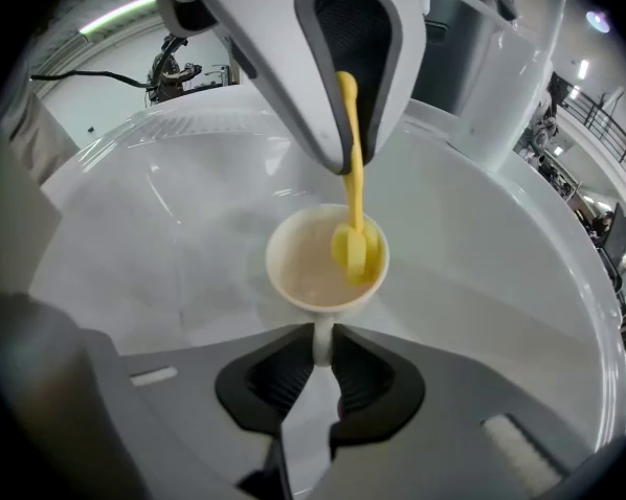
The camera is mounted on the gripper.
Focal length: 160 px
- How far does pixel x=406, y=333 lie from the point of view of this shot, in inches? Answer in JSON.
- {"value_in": 5.4}
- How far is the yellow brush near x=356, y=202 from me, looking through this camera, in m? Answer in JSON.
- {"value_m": 0.088}
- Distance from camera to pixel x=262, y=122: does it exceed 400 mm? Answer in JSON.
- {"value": false}
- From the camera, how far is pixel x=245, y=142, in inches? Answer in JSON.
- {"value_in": 7.8}
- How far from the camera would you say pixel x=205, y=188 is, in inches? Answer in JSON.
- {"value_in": 8.4}
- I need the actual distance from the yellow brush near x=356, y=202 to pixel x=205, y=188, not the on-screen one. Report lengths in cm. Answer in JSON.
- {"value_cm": 24.0}
